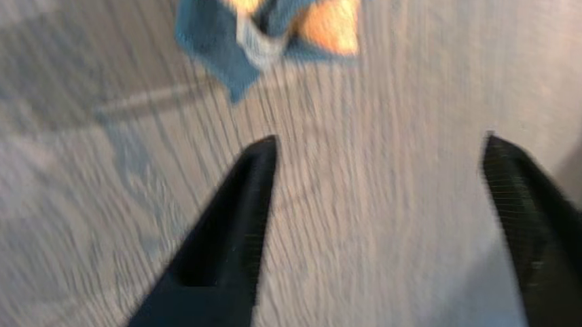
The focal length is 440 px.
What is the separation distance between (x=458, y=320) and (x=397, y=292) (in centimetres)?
13.2

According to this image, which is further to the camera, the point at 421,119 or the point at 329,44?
the point at 421,119

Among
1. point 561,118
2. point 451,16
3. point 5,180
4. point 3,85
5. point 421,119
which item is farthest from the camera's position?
point 561,118

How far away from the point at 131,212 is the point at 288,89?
117 mm

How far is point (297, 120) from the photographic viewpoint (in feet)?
0.88

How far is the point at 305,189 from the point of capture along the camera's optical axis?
0.984 ft

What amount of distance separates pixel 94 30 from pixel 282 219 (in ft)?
0.53

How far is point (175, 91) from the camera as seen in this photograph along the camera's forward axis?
23.6 centimetres

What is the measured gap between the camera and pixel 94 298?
28.9 centimetres

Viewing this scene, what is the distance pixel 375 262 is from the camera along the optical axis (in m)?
0.37

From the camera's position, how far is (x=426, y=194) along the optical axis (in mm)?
346

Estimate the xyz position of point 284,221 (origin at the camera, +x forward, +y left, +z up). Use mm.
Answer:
(309, 5, -41)

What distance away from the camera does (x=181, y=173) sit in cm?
26.2

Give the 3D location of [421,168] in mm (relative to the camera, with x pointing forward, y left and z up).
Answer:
(329, -101, -4)

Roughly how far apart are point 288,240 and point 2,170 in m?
0.17

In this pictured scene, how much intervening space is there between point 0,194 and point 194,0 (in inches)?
5.49

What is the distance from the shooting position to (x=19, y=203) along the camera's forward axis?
9.51 inches

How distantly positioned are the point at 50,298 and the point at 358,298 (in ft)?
0.78

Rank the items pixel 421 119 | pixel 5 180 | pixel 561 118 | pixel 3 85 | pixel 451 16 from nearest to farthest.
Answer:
pixel 3 85
pixel 5 180
pixel 451 16
pixel 421 119
pixel 561 118

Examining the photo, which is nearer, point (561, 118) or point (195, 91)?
point (195, 91)

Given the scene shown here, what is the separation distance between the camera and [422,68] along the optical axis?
0.926 feet

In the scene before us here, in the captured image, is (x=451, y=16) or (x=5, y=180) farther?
(x=451, y=16)

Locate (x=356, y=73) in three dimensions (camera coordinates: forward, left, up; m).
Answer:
(0.268, -0.041, 0.056)
